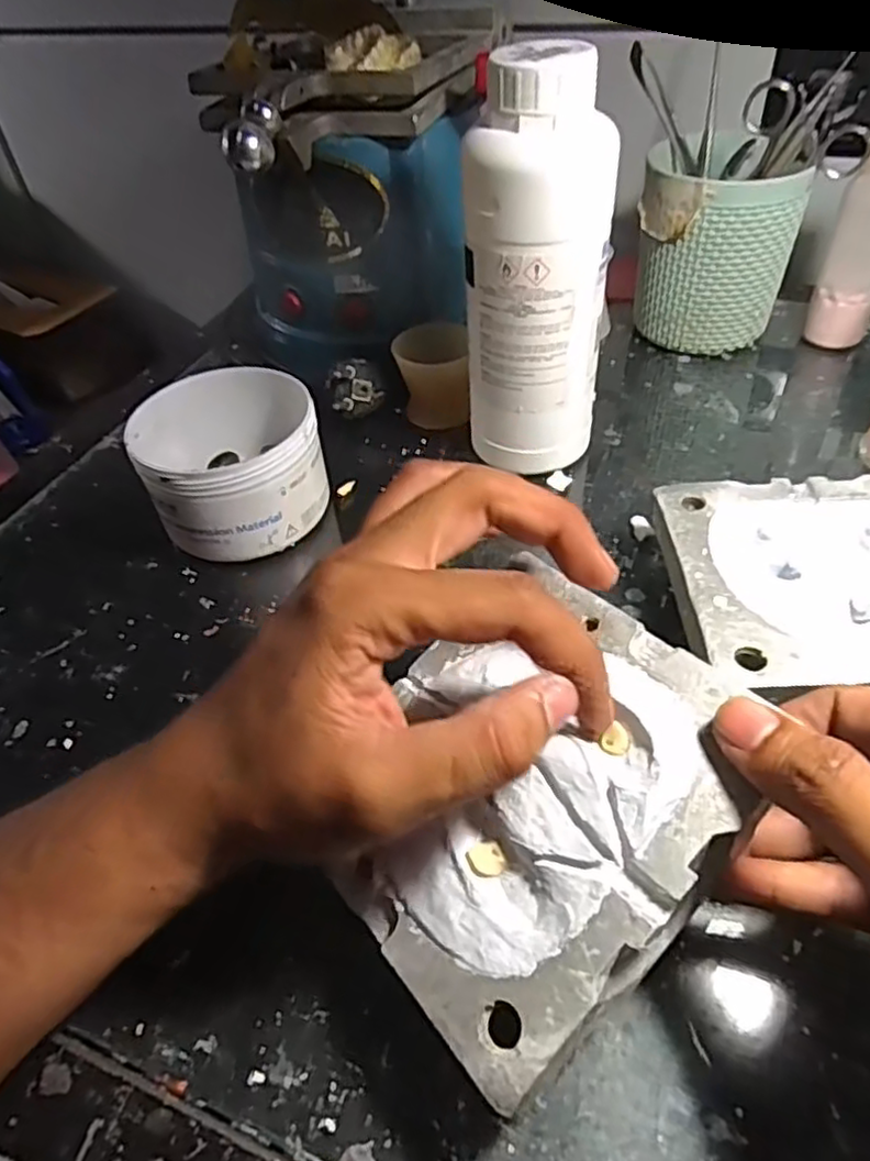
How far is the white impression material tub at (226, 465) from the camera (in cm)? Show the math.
Endpoints: (130, 461), (325, 461)
Physical span ~ 10.1 cm
Apparent span = 325 - 130 = 195 px
Focal length ~ 720 px
Depth = focal length * physical span / apparent span = 720 * 10.1 / 195 = 37.3 cm
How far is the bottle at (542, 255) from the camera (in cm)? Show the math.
Endpoints: (539, 41), (539, 475)
Physical span ~ 21.1 cm
Apparent span = 475 - 41 = 434 px
Depth = focal length * physical span / apparent span = 720 * 21.1 / 434 = 35.0 cm
